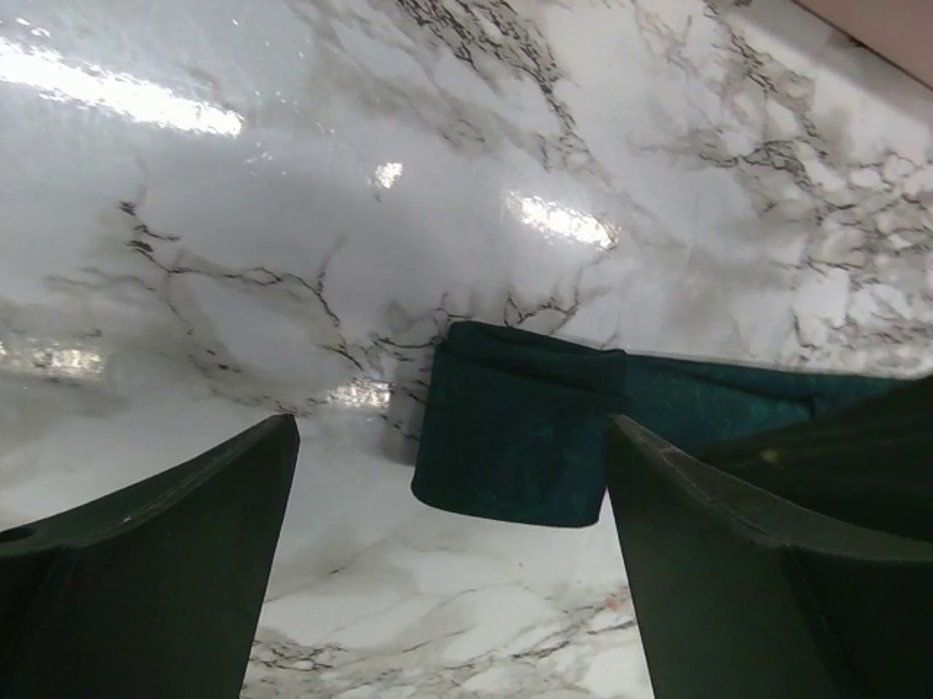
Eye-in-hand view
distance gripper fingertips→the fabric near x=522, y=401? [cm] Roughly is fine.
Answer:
4 centimetres
